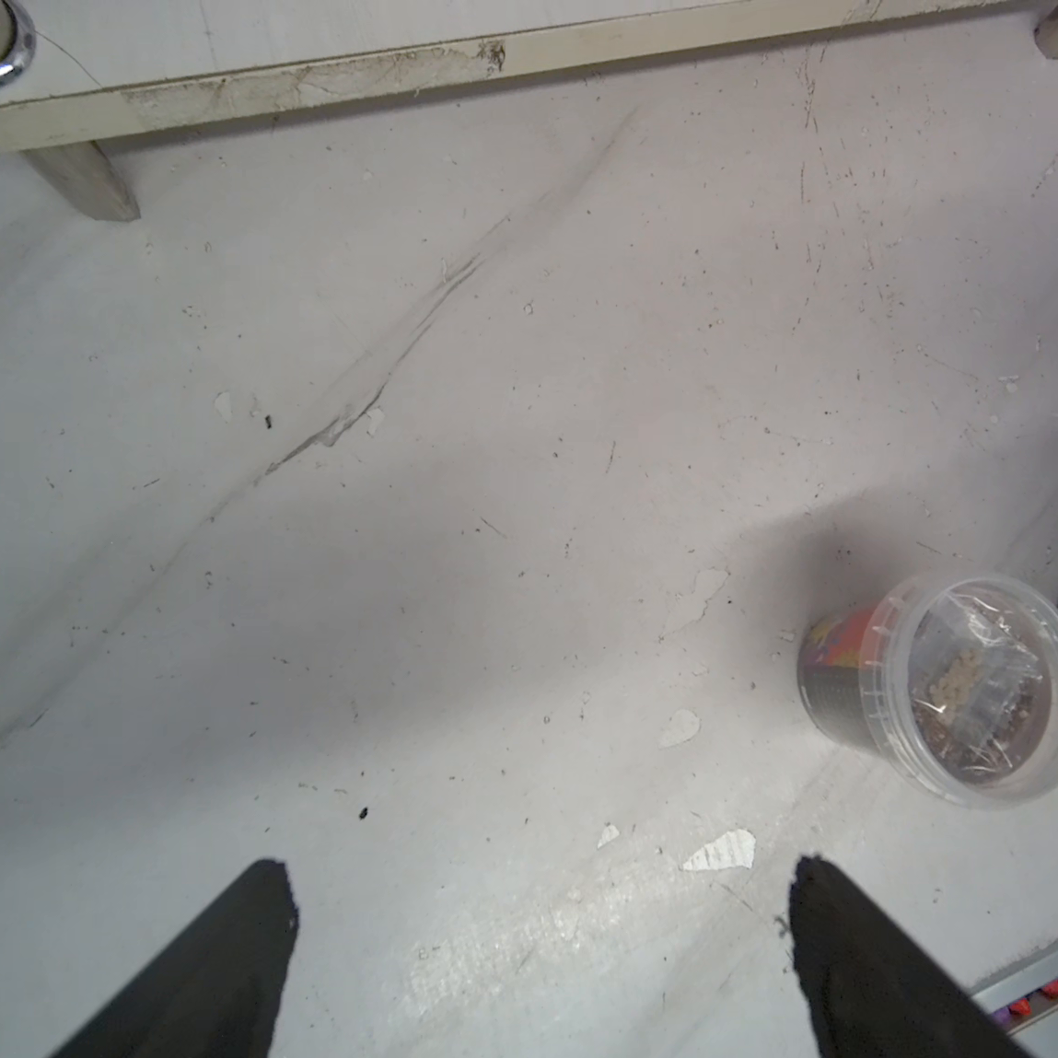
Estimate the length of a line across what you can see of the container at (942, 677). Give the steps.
Real span ≈ 6.7 cm
Edges: (900, 772), (1006, 578)
Span in the image = √((1006 - 900)² + (772 - 578)²) = 221 px
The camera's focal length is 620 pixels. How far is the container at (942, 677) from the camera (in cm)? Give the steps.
Depth = focal length · real span / span in the image = 620 · 6.7 / 221 = 18.8 cm
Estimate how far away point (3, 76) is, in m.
0.175
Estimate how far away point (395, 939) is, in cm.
21.7
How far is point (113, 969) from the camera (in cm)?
20.4
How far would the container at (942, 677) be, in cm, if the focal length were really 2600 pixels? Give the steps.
Depth = focal length · real span / span in the image = 2600 · 6.7 / 221 = 78.8 cm
